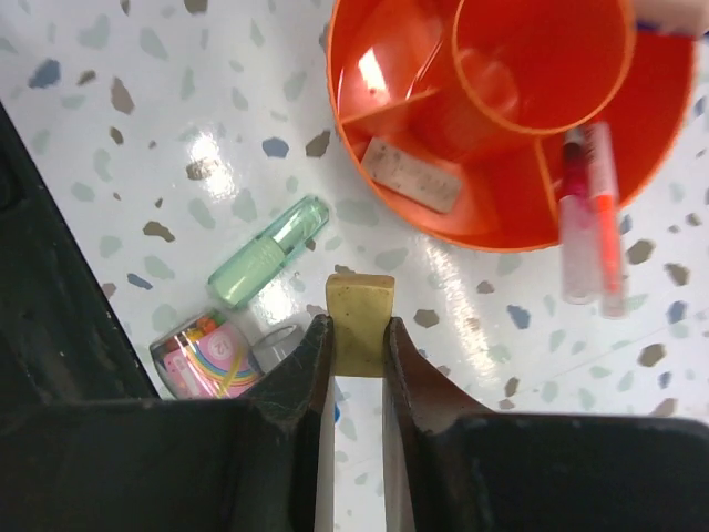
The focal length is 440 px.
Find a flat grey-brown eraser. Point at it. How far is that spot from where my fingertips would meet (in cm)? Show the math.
Where the fingertips would meet: at (359, 325), depth ~ 14.9 cm
Flat grey-brown eraser: at (410, 174), depth ~ 22.9 cm
Forward = object depth - fingertip depth = 22.9 - 14.9 = 8.0 cm
Right of the fingertips ~ 2.6 cm
Down from the fingertips ~ -6.9 cm
Total distance = sqrt(forward**2 + right**2 + down**2) = sqrt(8.0**2 + 2.6**2 + (-6.9)**2) = 10.9 cm
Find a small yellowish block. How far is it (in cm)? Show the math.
Location: (360, 297)
Edges: (360, 274), (360, 376)
Size in pixels = 376 - 274 = 102 px
Real size ~ 3.4 cm
Depth = focal length * real size / size in pixels = 440 * 3.4 / 102 = 14.7 cm
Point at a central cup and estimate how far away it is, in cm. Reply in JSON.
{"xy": [532, 55], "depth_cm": 20.2}
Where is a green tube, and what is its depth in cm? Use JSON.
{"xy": [269, 252], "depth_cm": 25.9}
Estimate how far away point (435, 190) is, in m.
0.230
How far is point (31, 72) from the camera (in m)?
0.251
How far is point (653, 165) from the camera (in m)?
0.179
